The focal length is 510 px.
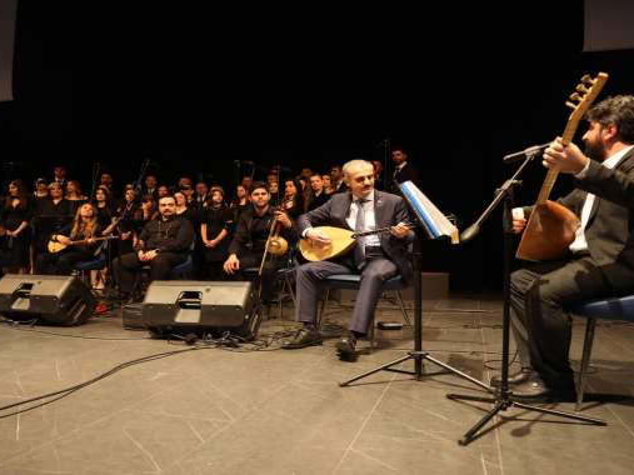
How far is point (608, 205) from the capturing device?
6.78 feet

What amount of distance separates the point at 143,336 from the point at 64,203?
11.4 feet

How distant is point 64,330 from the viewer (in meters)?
3.74

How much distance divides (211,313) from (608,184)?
7.81 feet

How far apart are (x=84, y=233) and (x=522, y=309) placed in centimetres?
446

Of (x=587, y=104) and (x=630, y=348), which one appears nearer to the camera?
(x=587, y=104)

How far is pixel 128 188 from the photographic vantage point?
6.55 meters

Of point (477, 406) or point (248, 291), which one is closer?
point (477, 406)

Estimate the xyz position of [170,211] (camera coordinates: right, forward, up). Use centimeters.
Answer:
(-143, 490, 25)

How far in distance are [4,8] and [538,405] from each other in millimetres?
6281

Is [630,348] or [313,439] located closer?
[313,439]

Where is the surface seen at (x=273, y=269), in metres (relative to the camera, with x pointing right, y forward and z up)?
(-0.37, 4.27, -0.27)

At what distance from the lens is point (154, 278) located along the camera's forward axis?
4.46 metres

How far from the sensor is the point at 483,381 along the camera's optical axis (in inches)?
96.9

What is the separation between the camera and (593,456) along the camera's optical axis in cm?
158

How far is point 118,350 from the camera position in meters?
3.06

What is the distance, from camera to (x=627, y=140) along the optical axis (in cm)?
213

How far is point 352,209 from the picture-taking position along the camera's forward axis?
349 cm

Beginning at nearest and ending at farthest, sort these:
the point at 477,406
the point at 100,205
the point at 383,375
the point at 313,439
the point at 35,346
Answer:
the point at 313,439 < the point at 477,406 < the point at 383,375 < the point at 35,346 < the point at 100,205

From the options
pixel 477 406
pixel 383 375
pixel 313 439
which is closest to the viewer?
pixel 313 439

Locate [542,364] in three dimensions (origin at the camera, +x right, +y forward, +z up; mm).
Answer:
(965, 2202, -545)

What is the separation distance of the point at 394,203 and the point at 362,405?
5.30 feet

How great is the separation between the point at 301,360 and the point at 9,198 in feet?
16.9
